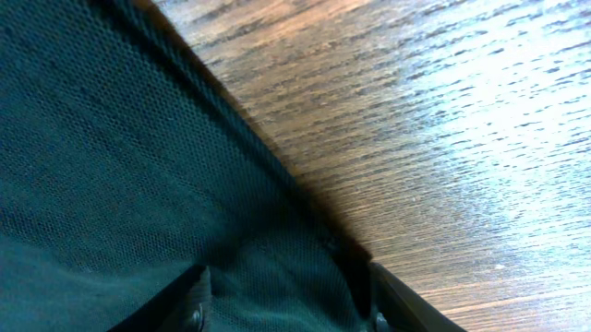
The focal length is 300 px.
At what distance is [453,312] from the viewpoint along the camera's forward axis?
120 mm

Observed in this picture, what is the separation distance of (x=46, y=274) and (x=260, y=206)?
7.6 centimetres

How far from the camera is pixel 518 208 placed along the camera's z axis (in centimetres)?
8.0

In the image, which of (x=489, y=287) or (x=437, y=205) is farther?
(x=489, y=287)

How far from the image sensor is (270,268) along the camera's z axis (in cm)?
9.0

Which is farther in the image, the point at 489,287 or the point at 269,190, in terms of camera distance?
the point at 489,287

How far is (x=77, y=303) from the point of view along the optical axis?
0.109 meters

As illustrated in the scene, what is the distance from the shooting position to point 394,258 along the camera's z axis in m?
0.095

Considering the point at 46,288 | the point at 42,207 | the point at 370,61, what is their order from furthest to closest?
the point at 46,288, the point at 42,207, the point at 370,61

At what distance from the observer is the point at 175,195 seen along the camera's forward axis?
0.073 m

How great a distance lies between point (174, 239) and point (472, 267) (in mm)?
95

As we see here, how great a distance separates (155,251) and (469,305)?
11.7cm

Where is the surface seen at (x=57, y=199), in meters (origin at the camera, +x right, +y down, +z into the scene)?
(-0.058, 0.009, 0.074)

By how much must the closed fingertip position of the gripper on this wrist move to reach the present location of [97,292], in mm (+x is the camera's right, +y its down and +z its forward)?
(-67, 9, 8)

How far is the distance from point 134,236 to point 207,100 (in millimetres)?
49

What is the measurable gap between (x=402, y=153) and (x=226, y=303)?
0.252 feet

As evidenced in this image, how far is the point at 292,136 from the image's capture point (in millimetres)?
65

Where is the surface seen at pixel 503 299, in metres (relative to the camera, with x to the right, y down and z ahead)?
(0.081, 0.051, 0.113)

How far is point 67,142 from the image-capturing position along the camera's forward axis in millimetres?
64

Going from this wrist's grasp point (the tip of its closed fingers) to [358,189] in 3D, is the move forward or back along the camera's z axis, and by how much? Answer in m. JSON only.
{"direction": "back", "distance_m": 0.020}

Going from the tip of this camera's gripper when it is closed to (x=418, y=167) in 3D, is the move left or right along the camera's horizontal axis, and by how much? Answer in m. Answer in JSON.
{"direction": "right", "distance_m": 0.030}

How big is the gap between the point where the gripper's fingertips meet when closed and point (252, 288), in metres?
0.014

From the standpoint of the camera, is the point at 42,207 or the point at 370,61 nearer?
the point at 370,61

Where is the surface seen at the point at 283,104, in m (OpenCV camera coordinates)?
(-0.002, -0.012, 0.060)

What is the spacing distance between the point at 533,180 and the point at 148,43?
91mm

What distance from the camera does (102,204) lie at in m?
0.075

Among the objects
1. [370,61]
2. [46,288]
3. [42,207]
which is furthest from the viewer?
[46,288]
